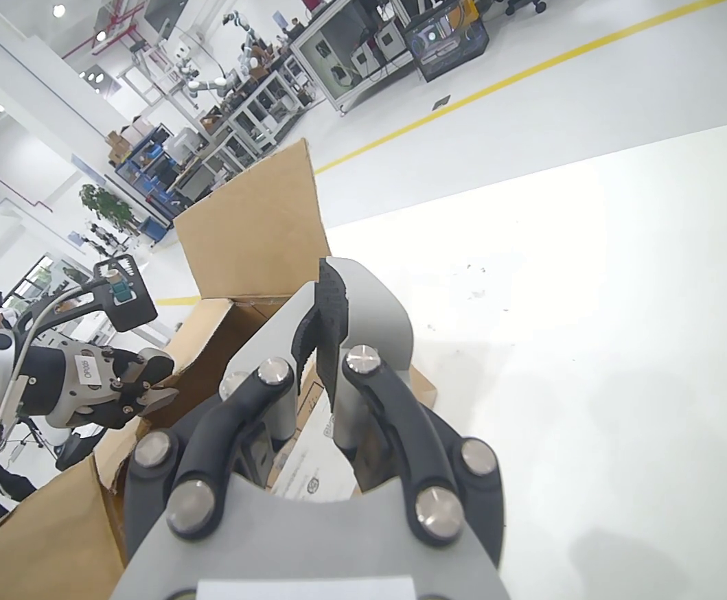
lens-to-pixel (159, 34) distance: 4.96 m
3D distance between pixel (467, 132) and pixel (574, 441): 1.90 m
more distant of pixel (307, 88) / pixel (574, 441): pixel (307, 88)
